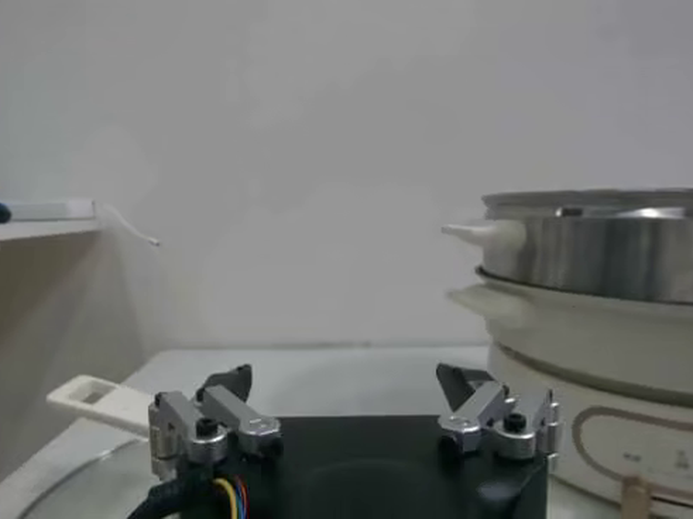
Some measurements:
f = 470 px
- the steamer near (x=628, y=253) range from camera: 31.3 cm
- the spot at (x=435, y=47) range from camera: 70.9 cm
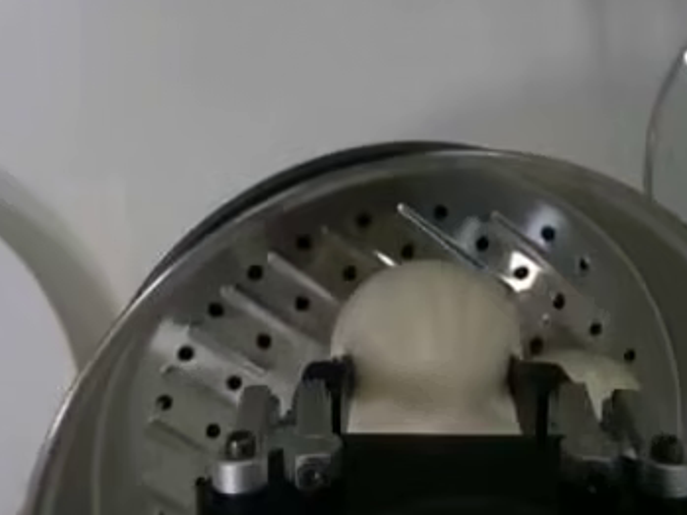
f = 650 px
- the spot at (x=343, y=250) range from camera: 28.9 cm
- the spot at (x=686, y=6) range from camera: 45.8 cm
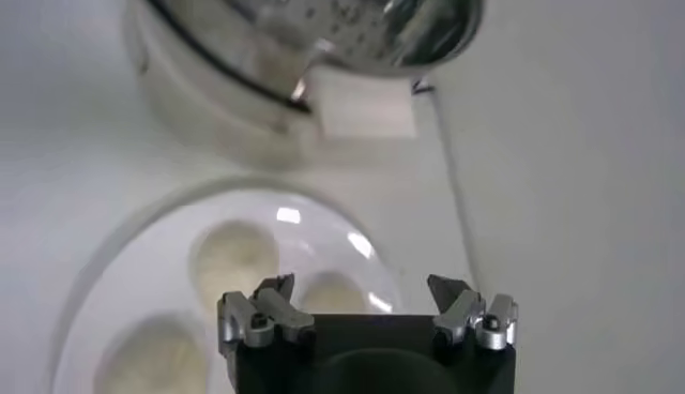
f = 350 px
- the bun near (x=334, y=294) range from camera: 37.7 cm
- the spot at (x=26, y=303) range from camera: 27.4 cm
